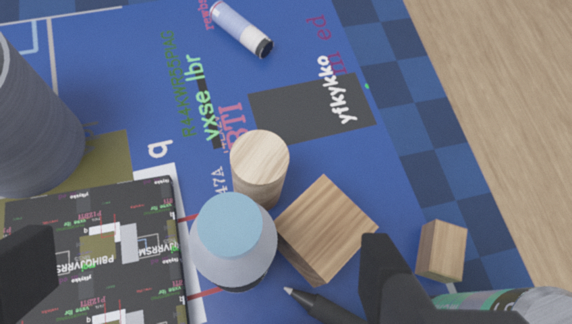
Question: Moving forward 2.7 centimeters along where it's aimed, does the hand stay short of the bottle? Yes or no?
Answer: Yes.

Question: Where do I need to move, side to side and up and down, to be pointing at the marker? In centimetres, please.
Answer: Slide 5.4 centimeters to the right and 10.6 centimeters down.

Question: gripper has to go right for the block at column 441, row 252? Yes or no?
Answer: Yes.

Question: lateral offset of the book from the gripper fingers? In centimetres, please.
Answer: It comes to 10.7 centimeters to the left.

Question: Is the bottle on the gripper's line, within 2.2 centimeters? Yes or no?
Answer: Yes.

Question: what's the side-to-side gap from the fingers to the cylinder at column 259, row 167
In centimetres, please.
Answer: It's 0.7 centimeters to the right.

Question: side-to-side offset of the cube at column 321, row 231 from fingertips
In centimetres, please.
Answer: About 5.0 centimeters to the right.

